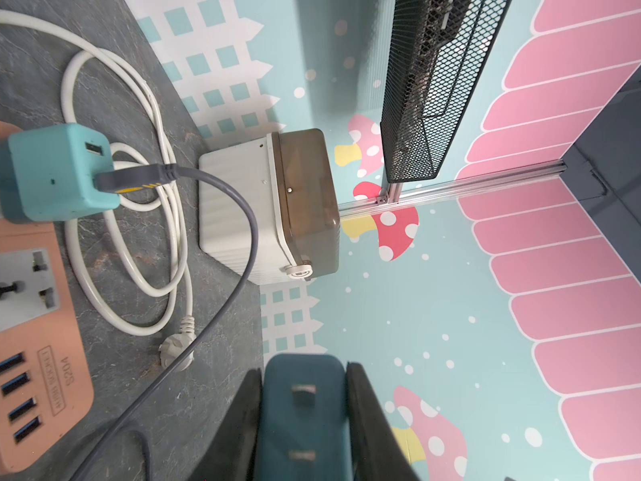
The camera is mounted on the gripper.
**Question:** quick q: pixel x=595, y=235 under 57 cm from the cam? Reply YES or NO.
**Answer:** NO

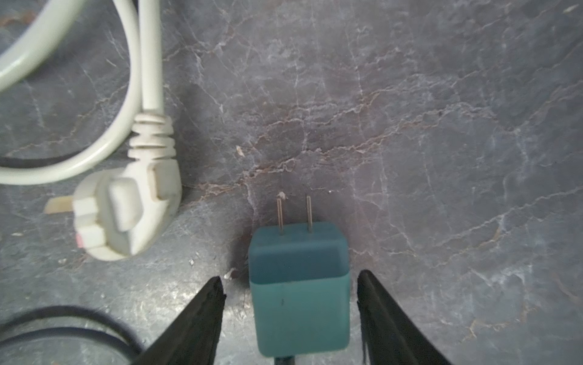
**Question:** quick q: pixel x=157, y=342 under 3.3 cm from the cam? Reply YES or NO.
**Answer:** NO

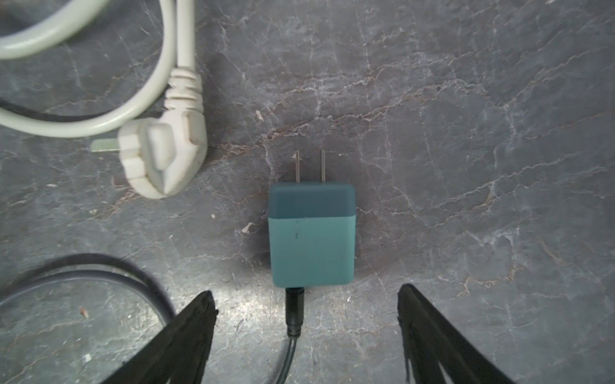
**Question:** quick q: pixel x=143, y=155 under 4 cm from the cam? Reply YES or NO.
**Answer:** NO

